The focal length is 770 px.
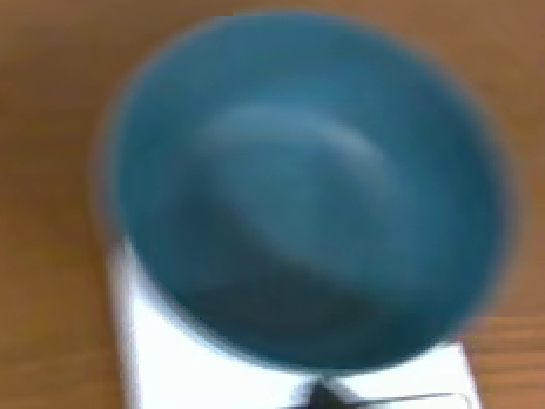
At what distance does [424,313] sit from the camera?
350 mm

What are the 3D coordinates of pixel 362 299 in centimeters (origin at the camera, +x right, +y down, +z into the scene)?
(3.9, 4.3, 37.9)

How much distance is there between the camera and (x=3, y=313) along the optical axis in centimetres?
37.8

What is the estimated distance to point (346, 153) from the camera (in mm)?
405

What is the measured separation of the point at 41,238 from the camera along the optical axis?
399mm

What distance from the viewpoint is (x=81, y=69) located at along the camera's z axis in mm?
449

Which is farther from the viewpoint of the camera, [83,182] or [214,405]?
[83,182]

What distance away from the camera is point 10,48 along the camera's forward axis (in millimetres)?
446

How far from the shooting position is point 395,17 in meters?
0.514

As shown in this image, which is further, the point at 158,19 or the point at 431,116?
the point at 158,19

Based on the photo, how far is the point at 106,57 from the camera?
457 millimetres

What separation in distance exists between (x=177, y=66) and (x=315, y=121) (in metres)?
0.087

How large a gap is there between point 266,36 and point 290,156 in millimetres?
66

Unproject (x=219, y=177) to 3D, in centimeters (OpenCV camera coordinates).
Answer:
(-2.7, -1.4, 39.0)

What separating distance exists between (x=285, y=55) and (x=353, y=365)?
148mm

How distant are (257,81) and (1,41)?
0.572ft

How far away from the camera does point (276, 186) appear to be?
396 millimetres

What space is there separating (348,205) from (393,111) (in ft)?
0.167

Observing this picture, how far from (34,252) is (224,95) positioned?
13.1 cm

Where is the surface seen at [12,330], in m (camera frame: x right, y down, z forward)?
(-0.131, 0.065, 0.376)

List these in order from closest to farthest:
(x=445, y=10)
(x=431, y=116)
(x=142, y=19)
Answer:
(x=431, y=116) < (x=142, y=19) < (x=445, y=10)

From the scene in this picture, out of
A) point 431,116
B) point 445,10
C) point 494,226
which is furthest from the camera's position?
point 445,10

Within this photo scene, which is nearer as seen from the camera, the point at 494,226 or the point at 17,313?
the point at 494,226
